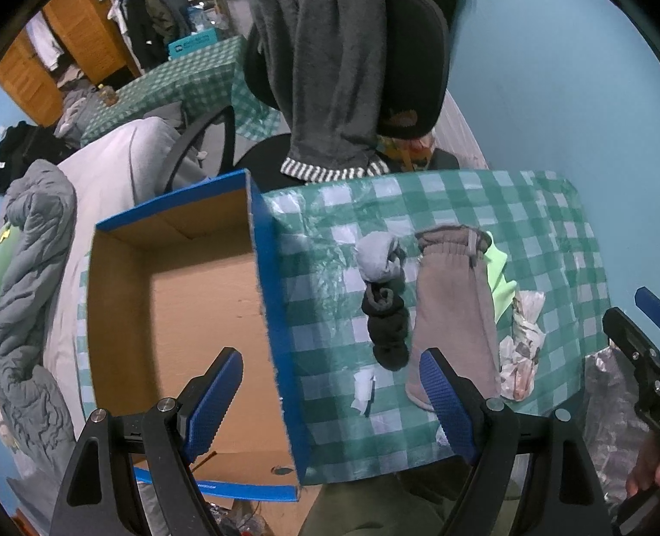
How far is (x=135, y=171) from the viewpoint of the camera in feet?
2.397

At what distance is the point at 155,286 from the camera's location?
322 mm

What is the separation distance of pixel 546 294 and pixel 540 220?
123mm

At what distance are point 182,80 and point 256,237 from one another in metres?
1.395

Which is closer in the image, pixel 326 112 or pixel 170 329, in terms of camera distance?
pixel 170 329

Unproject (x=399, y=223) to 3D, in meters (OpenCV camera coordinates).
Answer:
(0.090, -0.058, 0.334)

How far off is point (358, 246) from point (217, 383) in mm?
226

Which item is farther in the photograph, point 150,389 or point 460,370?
point 150,389

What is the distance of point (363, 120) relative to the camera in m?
0.521

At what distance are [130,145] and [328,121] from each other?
31.89 inches

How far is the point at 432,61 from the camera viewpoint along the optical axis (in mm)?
348

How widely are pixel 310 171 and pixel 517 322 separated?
530 mm

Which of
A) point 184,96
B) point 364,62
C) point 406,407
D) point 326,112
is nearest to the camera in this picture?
point 406,407

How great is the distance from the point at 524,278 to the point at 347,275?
25.9 centimetres

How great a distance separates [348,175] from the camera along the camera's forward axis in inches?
22.70

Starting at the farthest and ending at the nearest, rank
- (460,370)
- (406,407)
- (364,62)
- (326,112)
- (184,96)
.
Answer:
1. (184,96)
2. (326,112)
3. (364,62)
4. (406,407)
5. (460,370)

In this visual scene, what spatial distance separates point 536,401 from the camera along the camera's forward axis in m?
0.258

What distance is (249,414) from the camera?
27.5cm

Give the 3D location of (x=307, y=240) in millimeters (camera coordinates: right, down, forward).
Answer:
(-28, -35, 331)

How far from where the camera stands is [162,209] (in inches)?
9.91

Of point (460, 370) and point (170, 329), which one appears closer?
point (460, 370)

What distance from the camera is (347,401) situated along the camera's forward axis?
27.8 cm

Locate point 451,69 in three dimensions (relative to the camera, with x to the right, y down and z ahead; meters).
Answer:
(0.449, -0.750, 0.702)
